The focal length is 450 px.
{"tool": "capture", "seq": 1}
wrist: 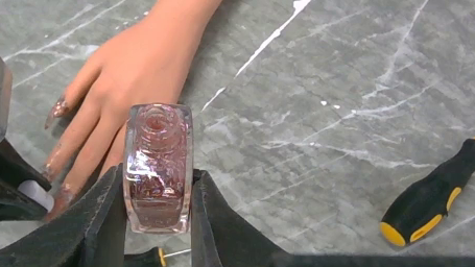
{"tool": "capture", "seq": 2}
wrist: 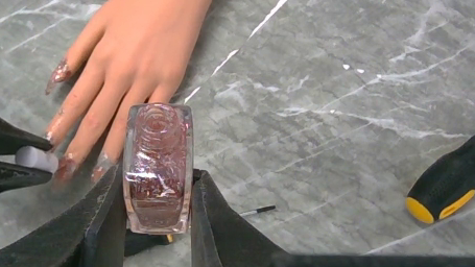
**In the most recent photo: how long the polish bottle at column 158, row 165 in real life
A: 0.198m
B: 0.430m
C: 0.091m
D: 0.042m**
D

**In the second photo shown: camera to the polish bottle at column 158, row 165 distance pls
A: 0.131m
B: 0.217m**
A

